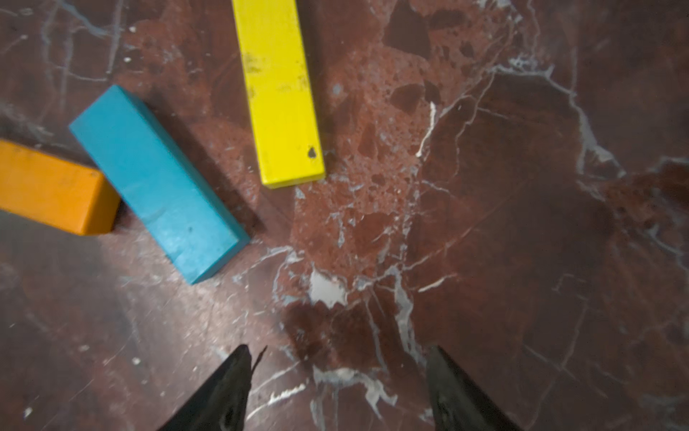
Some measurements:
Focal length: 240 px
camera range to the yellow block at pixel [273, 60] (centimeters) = 11.2
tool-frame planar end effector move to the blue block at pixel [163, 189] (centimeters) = left: 7.9, then up: 4.9
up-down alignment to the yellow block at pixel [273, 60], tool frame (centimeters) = up: 9.8
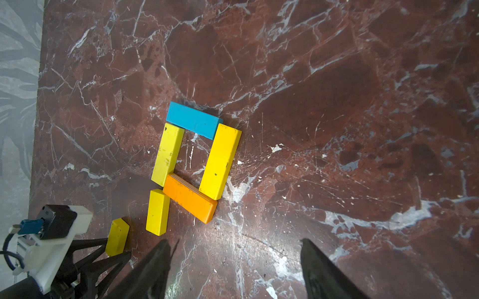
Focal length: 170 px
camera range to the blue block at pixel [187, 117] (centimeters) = 24.3
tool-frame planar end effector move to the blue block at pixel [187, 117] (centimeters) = left: 6.9, then up: 1.9
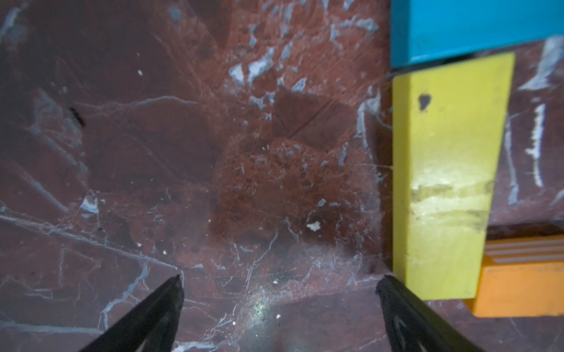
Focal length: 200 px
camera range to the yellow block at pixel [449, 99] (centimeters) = 6.2
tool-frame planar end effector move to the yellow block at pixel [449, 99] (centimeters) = right: 5.3, then up: 8.0
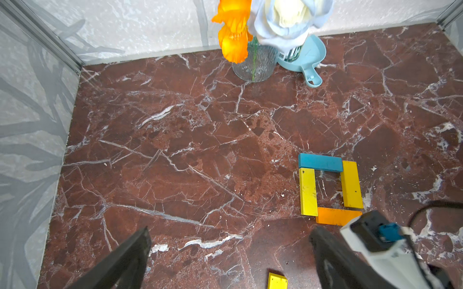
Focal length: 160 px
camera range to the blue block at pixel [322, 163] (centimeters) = 35.5
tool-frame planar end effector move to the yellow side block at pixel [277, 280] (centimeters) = right: 8.2, then down: 24.0
